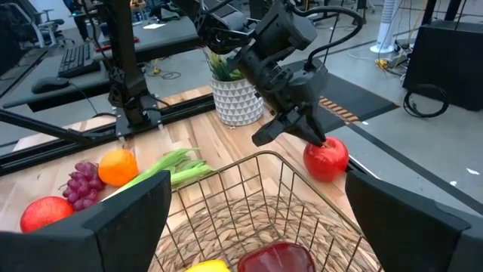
Operator: The dark red vegetable at <282, 257> sideways from the fingers: how far?
Robot: right by 39 millimeters
Operator: Which way in the onboard image, up or down, gets the tool pointing at the red apple at <50, 208>?
Robot: down
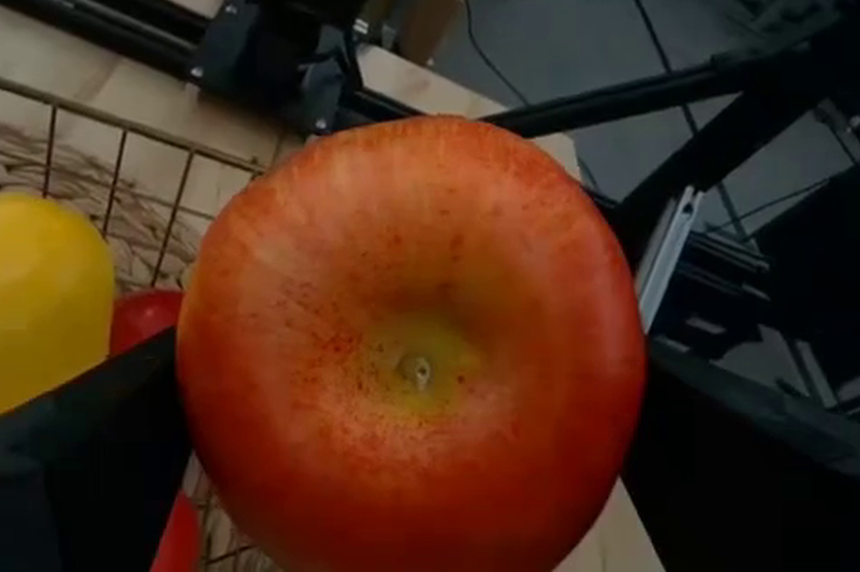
Operator: Which way in the onboard image, up or down, gets the tool pointing at the red apple at <413, 343>?
Robot: up
